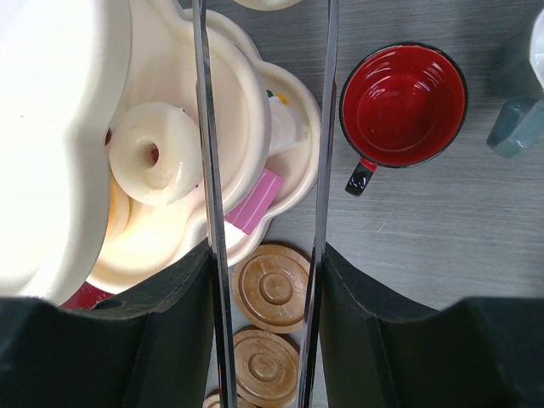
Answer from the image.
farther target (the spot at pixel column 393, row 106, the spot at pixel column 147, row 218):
The spot at pixel column 393, row 106.
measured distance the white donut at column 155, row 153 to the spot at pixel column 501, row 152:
23.6 cm.
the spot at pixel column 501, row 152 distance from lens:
22.5 cm.
